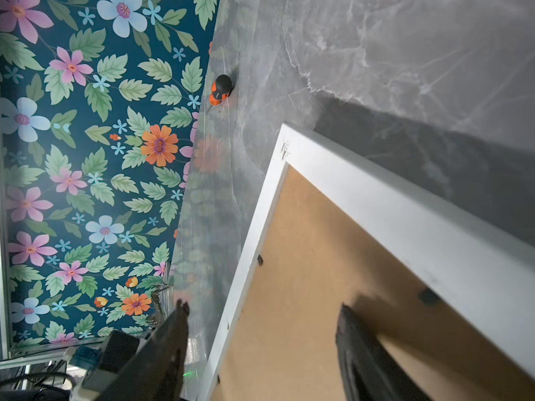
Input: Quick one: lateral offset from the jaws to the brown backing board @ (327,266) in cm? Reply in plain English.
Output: Close to 3.5cm right.
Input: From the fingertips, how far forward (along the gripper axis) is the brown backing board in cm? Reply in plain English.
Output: Approximately 2.6cm.
